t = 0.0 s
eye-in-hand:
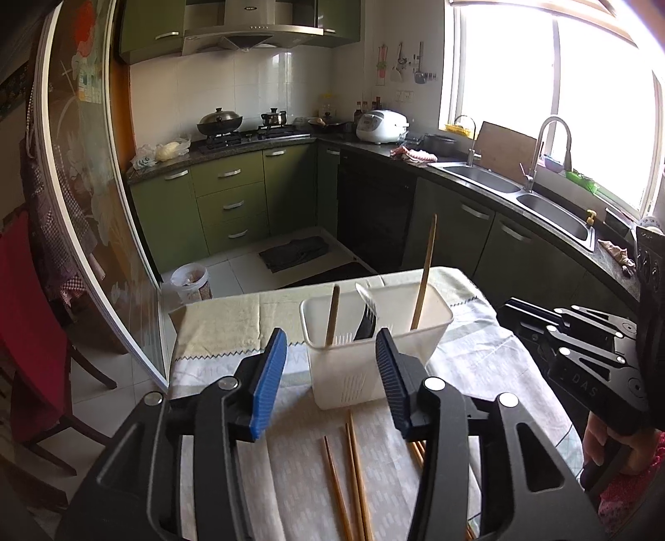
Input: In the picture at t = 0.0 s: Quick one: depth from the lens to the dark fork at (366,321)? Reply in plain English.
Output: 25.1 cm.
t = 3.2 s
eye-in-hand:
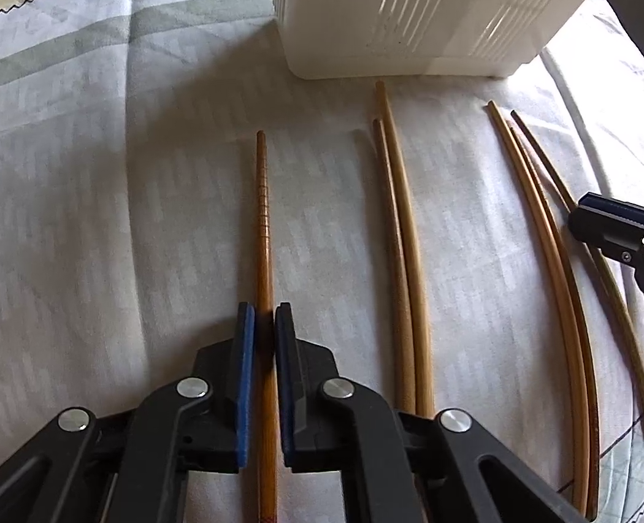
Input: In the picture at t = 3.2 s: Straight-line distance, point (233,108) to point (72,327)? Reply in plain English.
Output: Somewhere around 10.8 cm.
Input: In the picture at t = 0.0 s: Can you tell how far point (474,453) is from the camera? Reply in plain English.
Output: About 23.1 cm.
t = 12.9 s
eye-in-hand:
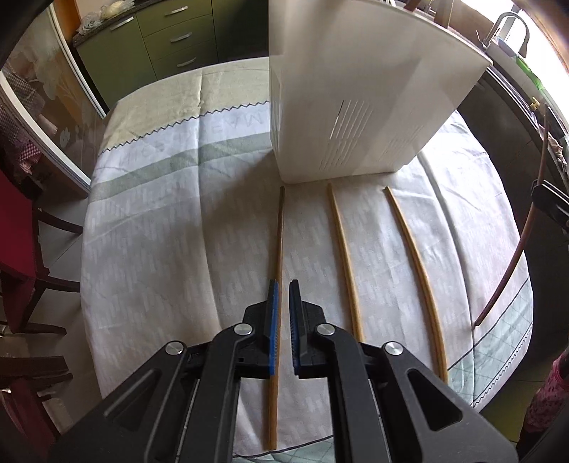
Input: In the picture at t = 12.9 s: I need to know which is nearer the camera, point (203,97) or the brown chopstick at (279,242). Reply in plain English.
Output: The brown chopstick at (279,242) is closer.
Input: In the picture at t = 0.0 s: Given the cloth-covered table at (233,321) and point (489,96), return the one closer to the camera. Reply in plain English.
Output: Should be the cloth-covered table at (233,321).
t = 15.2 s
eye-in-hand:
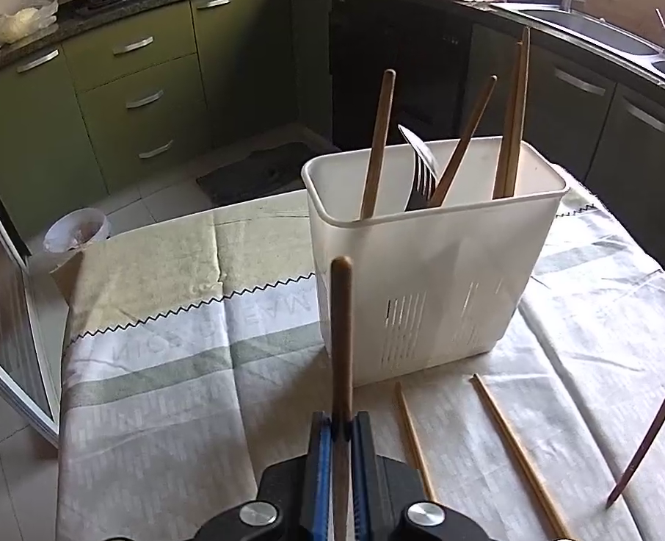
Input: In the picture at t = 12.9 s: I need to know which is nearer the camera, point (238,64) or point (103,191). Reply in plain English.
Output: Point (103,191).
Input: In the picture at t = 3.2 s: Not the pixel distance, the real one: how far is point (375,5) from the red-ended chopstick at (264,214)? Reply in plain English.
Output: Just about 8.6 cm.
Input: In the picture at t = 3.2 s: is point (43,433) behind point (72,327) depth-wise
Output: no
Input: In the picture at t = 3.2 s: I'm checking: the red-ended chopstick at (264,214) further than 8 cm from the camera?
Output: yes
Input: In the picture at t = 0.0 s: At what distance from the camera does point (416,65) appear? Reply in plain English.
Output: I'd estimate 122.0 cm.
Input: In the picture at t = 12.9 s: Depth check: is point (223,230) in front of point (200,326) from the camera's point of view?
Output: no
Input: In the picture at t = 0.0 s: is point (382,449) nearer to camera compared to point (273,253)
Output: yes
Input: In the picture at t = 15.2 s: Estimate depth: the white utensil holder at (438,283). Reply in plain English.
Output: That's 25.1 cm.
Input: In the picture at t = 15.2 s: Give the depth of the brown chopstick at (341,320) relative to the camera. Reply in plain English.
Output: Roughly 10.7 cm.
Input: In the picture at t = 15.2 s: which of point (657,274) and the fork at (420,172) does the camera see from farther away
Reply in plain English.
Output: Point (657,274) sits farther back.
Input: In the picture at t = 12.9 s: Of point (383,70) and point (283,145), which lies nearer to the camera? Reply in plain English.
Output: The closer one is point (383,70).
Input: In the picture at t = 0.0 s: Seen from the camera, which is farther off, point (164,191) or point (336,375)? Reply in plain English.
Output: I'd go with point (164,191).
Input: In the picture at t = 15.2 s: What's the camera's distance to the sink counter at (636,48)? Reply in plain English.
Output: About 92.3 cm from the camera.
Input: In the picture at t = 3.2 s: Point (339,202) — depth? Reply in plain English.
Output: Its depth is about 14.3 cm.
